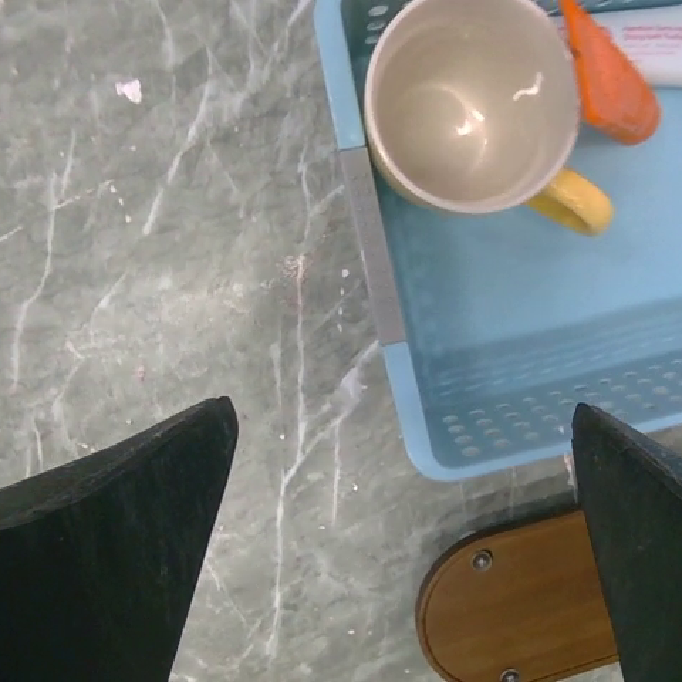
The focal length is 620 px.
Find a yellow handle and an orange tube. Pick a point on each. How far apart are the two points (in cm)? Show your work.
Yellow handle: pixel (578, 203), depth ≈ 24.4 cm
Orange tube: pixel (607, 78), depth ≈ 22.3 cm
Offset across the image ≈ 4.1 cm
Depth offset = 24.4 − 22.3 = 2.1 cm
Total distance = √(offset across the image² + depth offset²) = √(4.1² + 2.1²) = 4.6 cm
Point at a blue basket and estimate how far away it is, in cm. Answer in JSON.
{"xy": [678, 398], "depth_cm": 29.4}
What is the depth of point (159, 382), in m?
0.32
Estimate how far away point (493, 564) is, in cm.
33.8
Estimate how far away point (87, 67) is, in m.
0.29
